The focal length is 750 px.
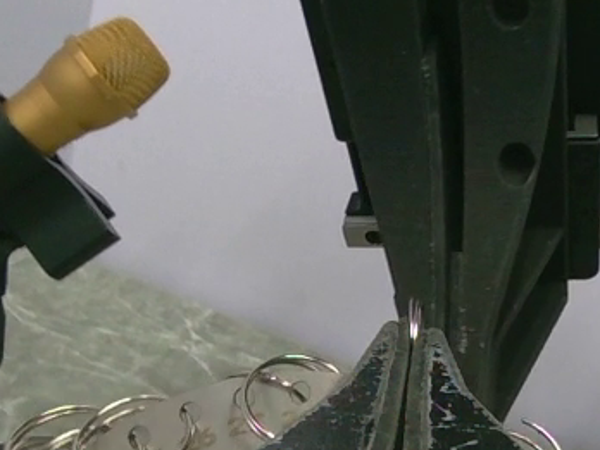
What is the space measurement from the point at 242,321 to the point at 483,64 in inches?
28.57

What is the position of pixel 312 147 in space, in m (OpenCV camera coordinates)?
(0.017, -0.079, 0.776)

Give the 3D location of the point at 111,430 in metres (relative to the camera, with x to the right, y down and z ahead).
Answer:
(-0.141, 0.158, 0.603)

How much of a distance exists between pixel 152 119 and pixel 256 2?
6.93 inches

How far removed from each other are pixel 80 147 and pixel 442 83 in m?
0.783

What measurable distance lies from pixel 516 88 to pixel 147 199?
75.1cm

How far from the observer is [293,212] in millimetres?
802

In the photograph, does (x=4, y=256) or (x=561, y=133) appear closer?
(x=561, y=133)

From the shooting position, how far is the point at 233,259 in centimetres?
84.7

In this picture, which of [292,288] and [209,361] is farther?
[292,288]

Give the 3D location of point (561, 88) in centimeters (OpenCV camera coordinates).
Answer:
(6.0, -3.1, 16.4)

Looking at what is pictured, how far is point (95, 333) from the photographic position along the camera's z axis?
73.4 cm

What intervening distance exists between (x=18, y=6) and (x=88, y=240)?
1.356 feet

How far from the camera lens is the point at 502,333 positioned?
0.568ft

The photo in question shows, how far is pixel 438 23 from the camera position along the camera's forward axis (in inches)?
6.30

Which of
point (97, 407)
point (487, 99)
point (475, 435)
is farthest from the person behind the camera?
point (97, 407)

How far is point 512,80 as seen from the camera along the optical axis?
0.153m

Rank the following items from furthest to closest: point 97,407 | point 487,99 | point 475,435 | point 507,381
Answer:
point 97,407 > point 507,381 > point 487,99 > point 475,435

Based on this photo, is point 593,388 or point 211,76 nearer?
point 593,388

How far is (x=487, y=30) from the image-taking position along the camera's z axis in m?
0.151

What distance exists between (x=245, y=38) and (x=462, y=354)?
659mm

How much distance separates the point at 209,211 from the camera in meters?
0.845

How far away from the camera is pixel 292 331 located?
0.838 meters
